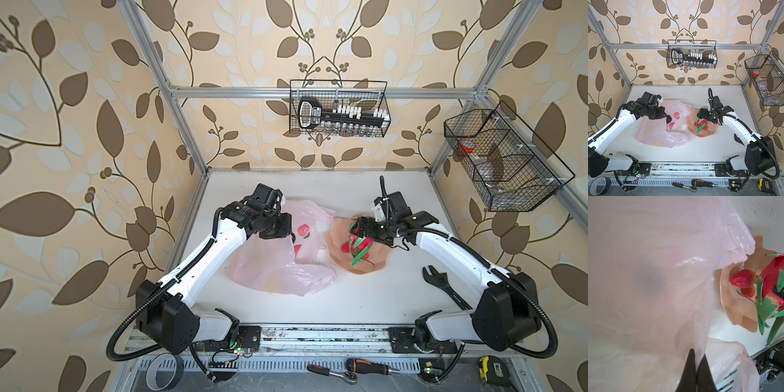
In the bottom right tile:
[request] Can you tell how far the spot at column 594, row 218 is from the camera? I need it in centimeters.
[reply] 21.9 cm.
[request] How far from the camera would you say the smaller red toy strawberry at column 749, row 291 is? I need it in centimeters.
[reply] 30.5 cm.
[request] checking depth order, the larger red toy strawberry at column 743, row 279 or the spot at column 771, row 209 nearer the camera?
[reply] The larger red toy strawberry at column 743, row 279.
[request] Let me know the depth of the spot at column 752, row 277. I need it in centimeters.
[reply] 27.1 cm.
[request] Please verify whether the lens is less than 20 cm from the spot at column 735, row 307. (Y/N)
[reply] N.
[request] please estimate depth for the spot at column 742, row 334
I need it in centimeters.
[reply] 36.4 cm.
